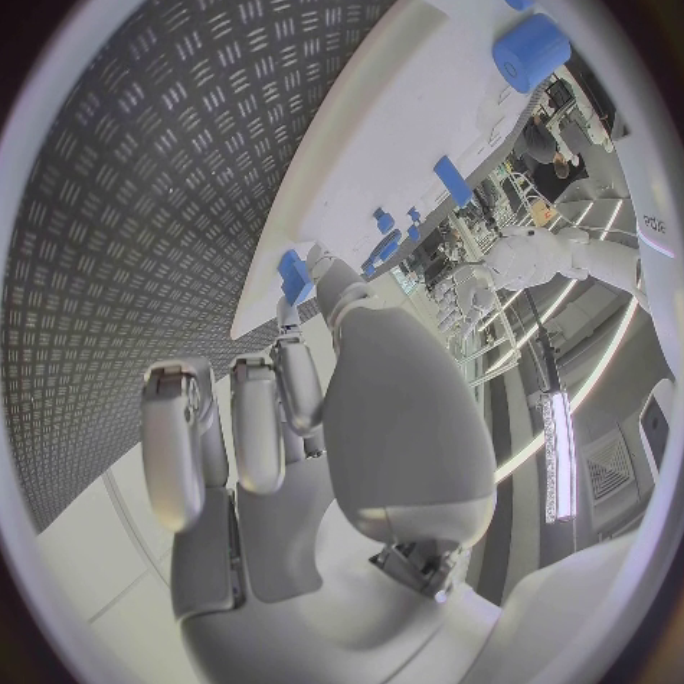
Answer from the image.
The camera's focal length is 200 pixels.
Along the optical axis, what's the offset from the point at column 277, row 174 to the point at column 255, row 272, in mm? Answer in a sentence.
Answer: That's about 39 millimetres.
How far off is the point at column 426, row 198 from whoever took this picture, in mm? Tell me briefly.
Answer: 229 millimetres from the camera.
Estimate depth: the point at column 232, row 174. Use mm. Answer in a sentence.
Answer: The camera is 59 millimetres from the point at column 232, row 174.
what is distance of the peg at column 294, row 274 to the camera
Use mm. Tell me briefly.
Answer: 121 millimetres or so.
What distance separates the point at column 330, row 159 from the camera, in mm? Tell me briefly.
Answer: About 68 millimetres.
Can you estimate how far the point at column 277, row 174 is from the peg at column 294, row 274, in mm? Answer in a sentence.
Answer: I'd say 53 millimetres.
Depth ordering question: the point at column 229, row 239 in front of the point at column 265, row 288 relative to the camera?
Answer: yes
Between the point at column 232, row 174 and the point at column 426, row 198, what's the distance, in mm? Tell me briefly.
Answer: ~259 millimetres
